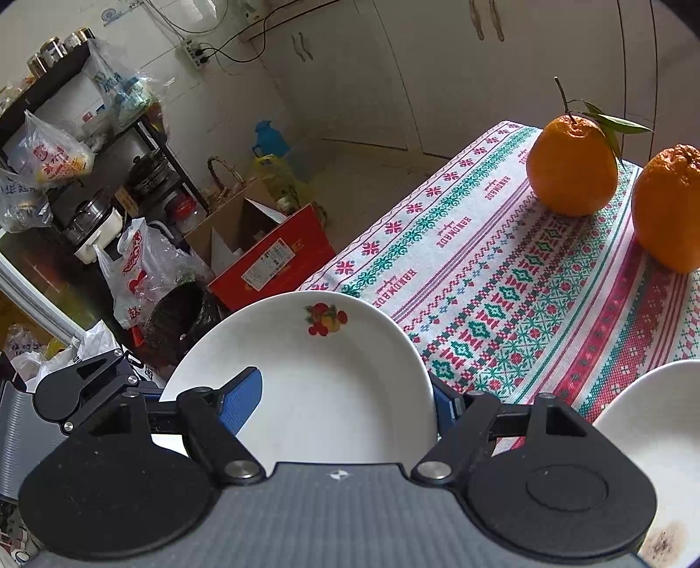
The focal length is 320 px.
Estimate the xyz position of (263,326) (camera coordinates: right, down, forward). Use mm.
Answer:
(-42, 15, 176)

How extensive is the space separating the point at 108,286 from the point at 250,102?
1.122m

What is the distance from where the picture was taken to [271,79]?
139.7 cm

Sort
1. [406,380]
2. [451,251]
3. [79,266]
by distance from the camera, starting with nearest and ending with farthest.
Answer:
[406,380], [451,251], [79,266]

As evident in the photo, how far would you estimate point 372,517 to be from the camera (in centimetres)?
4.5

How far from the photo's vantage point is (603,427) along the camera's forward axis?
102 mm

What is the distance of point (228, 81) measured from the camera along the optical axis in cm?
127.9

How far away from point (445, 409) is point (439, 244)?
16.3cm

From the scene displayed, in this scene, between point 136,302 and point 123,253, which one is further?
point 136,302

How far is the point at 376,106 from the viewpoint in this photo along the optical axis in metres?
1.133

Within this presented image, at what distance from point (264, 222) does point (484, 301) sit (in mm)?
912

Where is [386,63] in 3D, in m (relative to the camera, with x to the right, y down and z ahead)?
(0.164, -0.824, 0.909)

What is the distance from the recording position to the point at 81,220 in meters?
0.909

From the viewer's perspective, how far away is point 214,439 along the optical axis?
66 mm

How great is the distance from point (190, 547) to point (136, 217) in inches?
55.11

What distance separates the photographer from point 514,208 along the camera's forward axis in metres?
0.237

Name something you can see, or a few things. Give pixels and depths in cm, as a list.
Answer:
- red box [271, 258]: 74.9 cm

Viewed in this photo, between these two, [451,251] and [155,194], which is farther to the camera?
[155,194]
